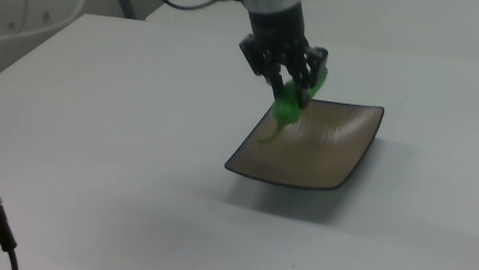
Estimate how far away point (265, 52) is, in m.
0.951
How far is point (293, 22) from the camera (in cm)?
90.1
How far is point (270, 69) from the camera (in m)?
0.973
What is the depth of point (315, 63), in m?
0.925
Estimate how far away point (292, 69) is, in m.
0.949
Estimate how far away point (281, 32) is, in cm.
90.0
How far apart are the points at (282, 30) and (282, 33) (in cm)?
0.5
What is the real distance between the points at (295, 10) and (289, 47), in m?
0.062
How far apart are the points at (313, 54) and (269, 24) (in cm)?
8.0
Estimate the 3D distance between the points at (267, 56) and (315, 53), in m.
0.075
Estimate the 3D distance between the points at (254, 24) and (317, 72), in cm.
11.2
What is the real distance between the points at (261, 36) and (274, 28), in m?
0.027
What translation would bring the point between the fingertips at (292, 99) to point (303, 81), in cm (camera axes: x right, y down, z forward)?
1.7, -2.9, -4.9
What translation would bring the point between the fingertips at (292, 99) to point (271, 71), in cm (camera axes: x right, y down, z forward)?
-3.0, -4.3, -3.8
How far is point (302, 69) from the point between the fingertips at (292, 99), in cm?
6.9
